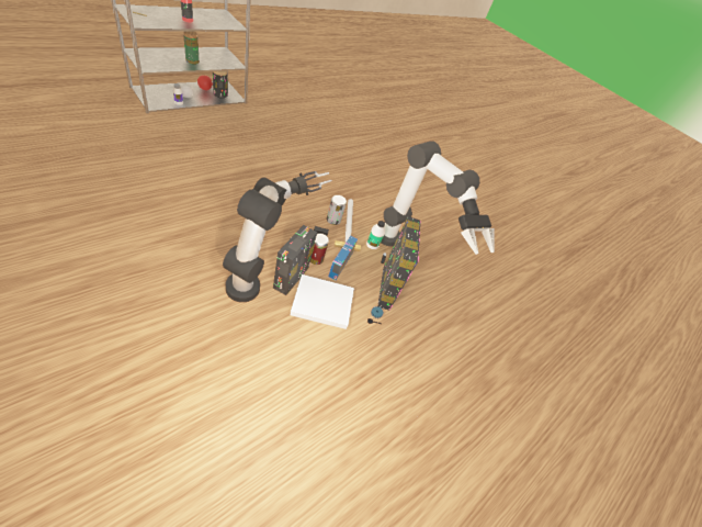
Please give distance of the jar near [319, 249] from the can near [336, 210]. Measure in metres. Leave out the unit. 0.26
Please give distance of the point at [316, 374] from the box near [294, 259]. Measure in metres. Leave out the unit. 0.38
Please give distance of the point at [511, 183] from the point at [350, 405]. Measure in metres. Leave out the unit. 1.76
